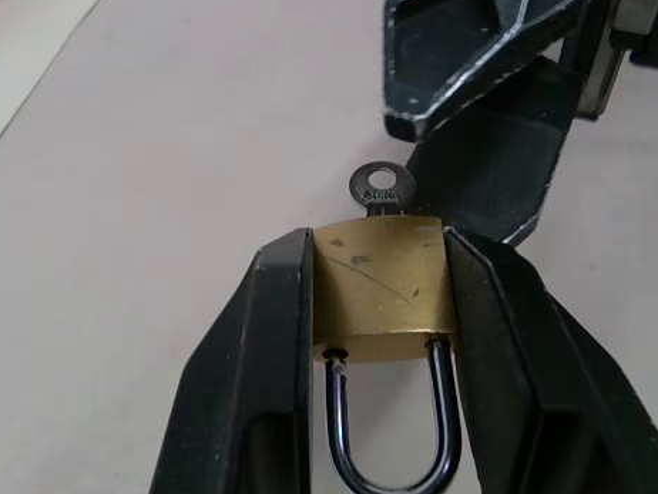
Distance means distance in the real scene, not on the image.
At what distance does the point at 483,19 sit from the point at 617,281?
185 millimetres

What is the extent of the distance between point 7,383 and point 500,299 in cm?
19.7

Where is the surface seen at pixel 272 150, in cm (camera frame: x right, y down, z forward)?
(-2.8, -4.8, 27.6)

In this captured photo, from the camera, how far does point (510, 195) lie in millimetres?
110

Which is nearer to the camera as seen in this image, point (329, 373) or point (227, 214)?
point (329, 373)

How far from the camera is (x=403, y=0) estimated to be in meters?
0.074

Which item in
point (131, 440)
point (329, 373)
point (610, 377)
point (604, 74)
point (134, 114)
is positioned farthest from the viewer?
point (134, 114)

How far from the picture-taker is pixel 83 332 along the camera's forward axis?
21.7cm

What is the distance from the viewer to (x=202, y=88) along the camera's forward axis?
1.026 ft

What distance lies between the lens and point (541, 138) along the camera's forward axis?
115 millimetres

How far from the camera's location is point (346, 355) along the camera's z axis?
0.093 meters

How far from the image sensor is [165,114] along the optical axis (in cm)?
29.9

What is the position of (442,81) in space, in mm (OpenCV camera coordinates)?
(16, -23, 77)

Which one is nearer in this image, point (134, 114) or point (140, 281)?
point (140, 281)

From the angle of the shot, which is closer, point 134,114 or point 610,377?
point 610,377

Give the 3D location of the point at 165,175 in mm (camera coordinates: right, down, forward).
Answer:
(-79, -35, 269)

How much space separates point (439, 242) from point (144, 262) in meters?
0.172

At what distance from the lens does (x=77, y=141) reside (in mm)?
289

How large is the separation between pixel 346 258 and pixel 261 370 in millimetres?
34

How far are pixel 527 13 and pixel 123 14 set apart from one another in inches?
14.41

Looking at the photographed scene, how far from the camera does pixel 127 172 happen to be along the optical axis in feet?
0.892

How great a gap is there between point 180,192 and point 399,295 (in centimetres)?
19.2

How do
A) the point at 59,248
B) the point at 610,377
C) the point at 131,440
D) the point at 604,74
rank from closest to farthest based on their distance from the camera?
the point at 610,377
the point at 604,74
the point at 131,440
the point at 59,248
